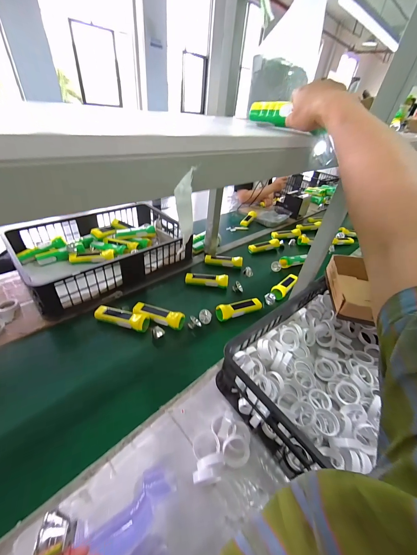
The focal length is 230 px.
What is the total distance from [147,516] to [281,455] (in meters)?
0.27

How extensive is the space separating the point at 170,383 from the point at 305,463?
1.277ft

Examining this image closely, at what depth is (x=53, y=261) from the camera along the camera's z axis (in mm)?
891

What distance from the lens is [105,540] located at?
0.34 m

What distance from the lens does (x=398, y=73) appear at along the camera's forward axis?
16.36 inches

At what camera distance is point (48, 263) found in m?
0.88

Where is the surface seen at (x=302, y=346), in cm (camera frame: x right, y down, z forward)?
(28.9, 21.1, 68.9)

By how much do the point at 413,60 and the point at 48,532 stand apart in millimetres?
850

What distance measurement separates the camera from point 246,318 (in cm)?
80.0

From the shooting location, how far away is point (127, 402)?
57.5cm

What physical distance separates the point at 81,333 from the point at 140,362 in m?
0.29

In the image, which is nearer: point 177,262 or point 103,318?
point 103,318

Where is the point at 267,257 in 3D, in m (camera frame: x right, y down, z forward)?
(0.318, -0.109, 1.214)

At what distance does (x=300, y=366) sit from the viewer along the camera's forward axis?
636 millimetres

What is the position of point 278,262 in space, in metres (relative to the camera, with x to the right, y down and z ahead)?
(0.329, -0.070, 1.064)

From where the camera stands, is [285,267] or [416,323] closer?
[416,323]

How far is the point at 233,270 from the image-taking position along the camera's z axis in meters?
1.04

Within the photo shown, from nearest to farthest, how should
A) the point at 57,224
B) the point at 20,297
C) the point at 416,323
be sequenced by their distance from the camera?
1. the point at 416,323
2. the point at 20,297
3. the point at 57,224

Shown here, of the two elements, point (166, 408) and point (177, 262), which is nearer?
point (166, 408)

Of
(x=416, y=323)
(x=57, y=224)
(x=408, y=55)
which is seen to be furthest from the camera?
(x=57, y=224)

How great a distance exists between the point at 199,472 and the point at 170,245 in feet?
2.27

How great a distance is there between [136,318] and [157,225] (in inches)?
20.15

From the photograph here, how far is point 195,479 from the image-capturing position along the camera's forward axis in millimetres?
404
